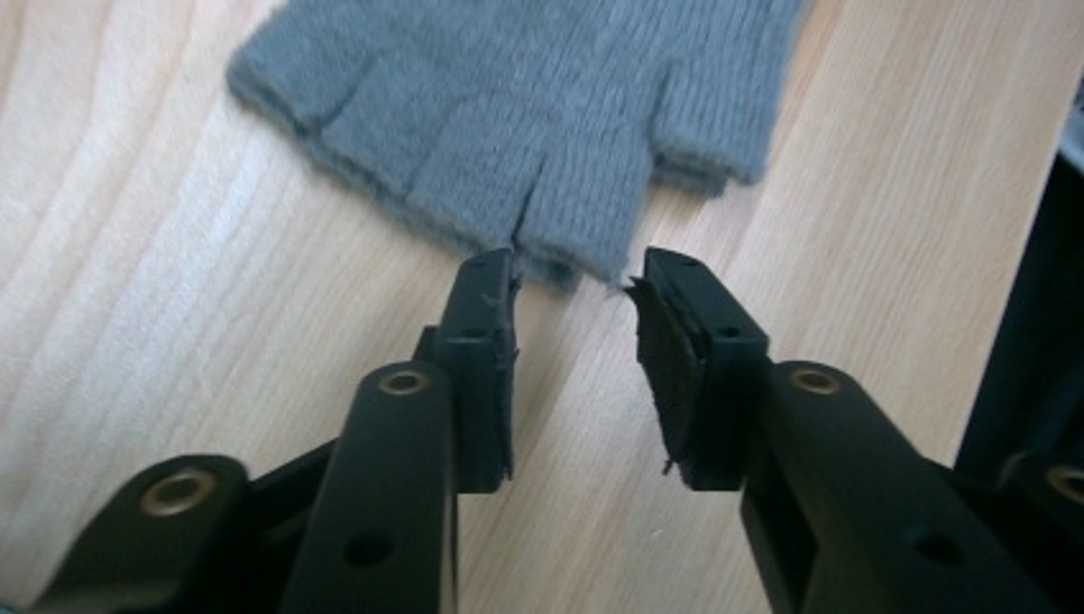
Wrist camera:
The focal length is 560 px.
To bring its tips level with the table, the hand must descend 2.9cm.
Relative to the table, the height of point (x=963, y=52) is 0.0cm.
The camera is 13.3cm above the table.
